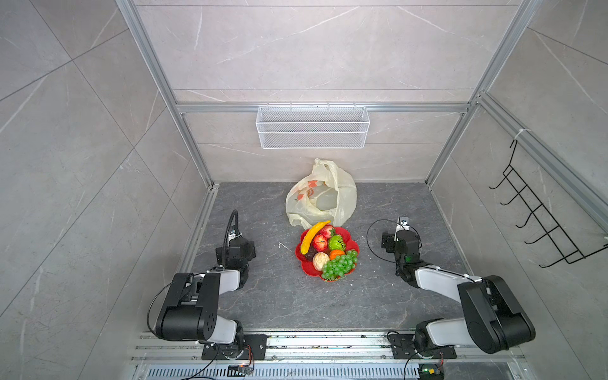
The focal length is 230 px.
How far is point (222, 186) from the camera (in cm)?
122.1
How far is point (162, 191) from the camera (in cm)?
88.7
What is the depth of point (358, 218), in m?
1.085
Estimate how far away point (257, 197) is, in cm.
116.6
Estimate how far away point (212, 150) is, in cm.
110.3
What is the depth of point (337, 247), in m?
0.926
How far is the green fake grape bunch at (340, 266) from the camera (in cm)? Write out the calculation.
Actual span ~ 16.4 cm
Opposite edges: (322, 276), (359, 255)
Span in the image = sqrt((359 - 322)**2 + (276 - 255)**2) = 43 px
Distance from the camera = focal length * actual span / span in the image = 230 * 16.4 / 43 = 87.7 cm
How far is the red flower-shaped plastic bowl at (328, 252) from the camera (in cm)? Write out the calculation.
Actual span ~ 23.7 cm
Opposite edges: (299, 242), (357, 263)
Span in the image = sqrt((357 - 299)**2 + (263 - 242)**2) = 62 px
Distance from the camera = focal length * actual span / span in the image = 230 * 23.7 / 62 = 87.9 cm
